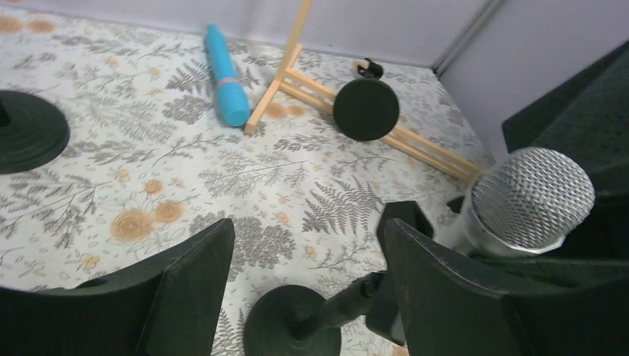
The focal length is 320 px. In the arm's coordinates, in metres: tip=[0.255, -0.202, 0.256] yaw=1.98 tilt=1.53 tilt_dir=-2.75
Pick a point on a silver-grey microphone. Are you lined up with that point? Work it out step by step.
Silver-grey microphone: pixel (529, 196)
Spot straight below the gripper: (223, 331)
Offset right in the picture ≈ 0.083 m
Offset up in the picture ≈ 0.003 m
Picture right, in the arm's axes = (cos(yaw), sin(yaw)) = (cos(1.98), sin(1.98)) = (-0.398, 0.917)
Picture up, in the arm's axes = (-sin(yaw), cos(yaw)) = (-0.917, -0.398)
Move = offset right × picture right + offset up × picture up = 0.083 × (-0.398, 0.917) + 0.003 × (-0.917, -0.398) = (-0.036, 0.075) m
Target = tip + move = (0.255, -0.202) + (-0.036, 0.075) = (0.219, -0.127) m
Length of the move = √((-0.036)² + 0.075²) = 0.083 m
Lined up (within 0.02 m)? 0.083 ≥ 0.02, so no
